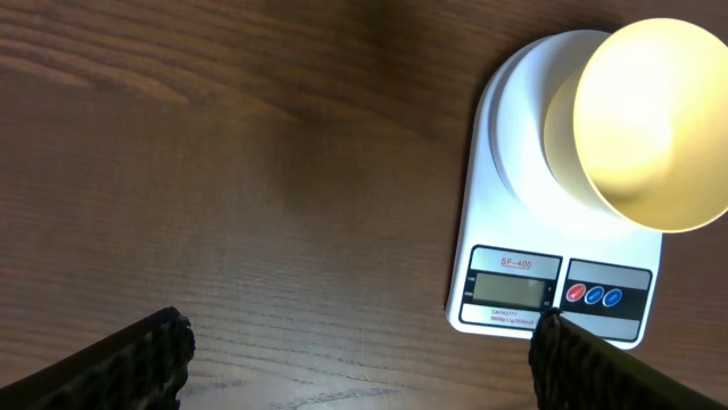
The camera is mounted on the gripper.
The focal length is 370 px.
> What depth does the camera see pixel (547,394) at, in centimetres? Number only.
9.4
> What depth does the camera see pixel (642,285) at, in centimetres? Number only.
26.6
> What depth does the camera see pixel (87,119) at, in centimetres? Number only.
23.8
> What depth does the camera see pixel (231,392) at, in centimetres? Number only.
24.5
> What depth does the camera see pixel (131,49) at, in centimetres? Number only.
24.3
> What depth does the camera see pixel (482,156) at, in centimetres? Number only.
24.9
